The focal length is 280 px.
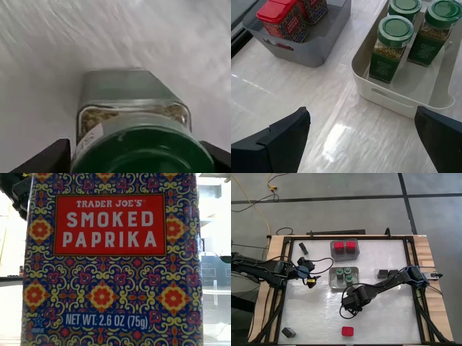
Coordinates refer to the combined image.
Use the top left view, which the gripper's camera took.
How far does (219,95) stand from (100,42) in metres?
0.086

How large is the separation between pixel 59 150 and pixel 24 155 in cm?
11.0

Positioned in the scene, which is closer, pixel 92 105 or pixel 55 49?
pixel 92 105

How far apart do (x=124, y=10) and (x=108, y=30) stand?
0.015 metres

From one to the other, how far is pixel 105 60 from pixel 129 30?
2.4cm

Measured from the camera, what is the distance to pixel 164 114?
0.313ft

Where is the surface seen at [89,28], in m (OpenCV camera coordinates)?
(-0.016, -0.035, 0.175)

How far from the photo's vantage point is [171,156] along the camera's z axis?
7.7 centimetres

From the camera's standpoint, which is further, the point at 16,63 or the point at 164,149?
the point at 16,63

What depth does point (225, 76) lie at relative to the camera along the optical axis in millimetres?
188

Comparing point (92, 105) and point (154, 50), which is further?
point (154, 50)

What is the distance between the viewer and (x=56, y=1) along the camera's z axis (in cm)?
17.0

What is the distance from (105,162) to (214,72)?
133 millimetres

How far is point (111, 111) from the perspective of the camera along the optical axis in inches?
3.70

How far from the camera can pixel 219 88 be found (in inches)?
7.48

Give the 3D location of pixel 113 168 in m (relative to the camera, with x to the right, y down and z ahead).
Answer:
(-0.001, 0.023, 0.076)

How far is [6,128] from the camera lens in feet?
0.603

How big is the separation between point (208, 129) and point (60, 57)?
0.111 metres

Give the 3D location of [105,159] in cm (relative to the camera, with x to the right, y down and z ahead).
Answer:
(-0.3, 2.0, 7.6)

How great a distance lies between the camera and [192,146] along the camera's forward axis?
0.078 meters

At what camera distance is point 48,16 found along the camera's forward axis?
0.171 m
